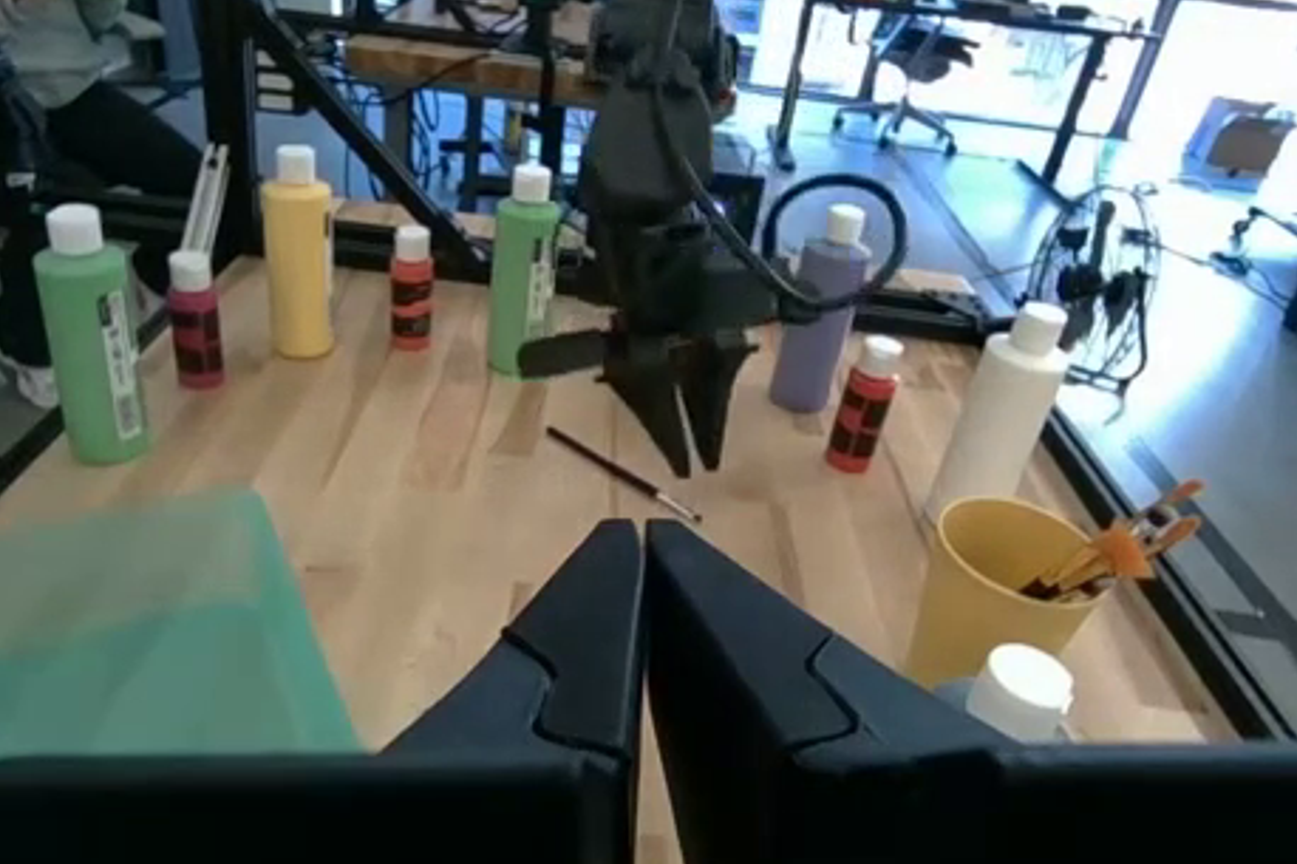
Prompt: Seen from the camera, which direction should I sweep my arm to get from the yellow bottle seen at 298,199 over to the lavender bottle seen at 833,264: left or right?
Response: right

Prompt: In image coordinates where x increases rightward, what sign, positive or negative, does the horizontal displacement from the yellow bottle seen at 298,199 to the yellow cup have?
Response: positive

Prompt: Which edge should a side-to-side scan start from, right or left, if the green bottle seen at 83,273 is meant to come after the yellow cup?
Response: right

